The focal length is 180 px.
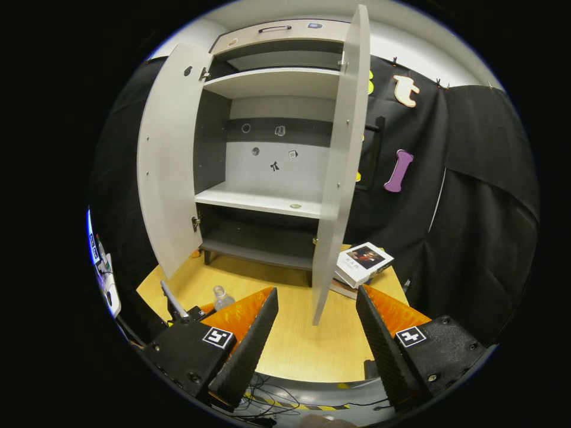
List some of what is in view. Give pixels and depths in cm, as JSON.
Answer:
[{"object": "books", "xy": [363, 264], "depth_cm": 58.6}]

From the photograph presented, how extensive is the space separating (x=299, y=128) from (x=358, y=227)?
2.326ft

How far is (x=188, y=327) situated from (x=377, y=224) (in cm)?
107.0

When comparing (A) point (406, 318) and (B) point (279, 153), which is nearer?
(A) point (406, 318)

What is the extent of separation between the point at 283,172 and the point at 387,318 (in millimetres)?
633

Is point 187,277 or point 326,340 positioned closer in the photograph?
point 326,340

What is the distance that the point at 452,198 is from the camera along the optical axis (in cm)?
70.2

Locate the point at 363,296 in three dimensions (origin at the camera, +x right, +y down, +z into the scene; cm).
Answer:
(5.9, 7.3, 11.7)

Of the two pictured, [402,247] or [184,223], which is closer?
[184,223]

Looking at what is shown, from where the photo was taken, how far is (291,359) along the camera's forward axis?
312 millimetres

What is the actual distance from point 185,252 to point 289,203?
401 mm

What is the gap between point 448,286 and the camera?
64.3cm

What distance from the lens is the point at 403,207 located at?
88.6cm

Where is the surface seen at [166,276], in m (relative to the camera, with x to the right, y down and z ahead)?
(-0.394, 0.206, 0.433)

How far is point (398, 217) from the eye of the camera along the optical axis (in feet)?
3.005

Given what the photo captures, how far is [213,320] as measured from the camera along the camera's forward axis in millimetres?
89

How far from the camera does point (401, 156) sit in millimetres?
778

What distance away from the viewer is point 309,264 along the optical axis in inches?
20.28
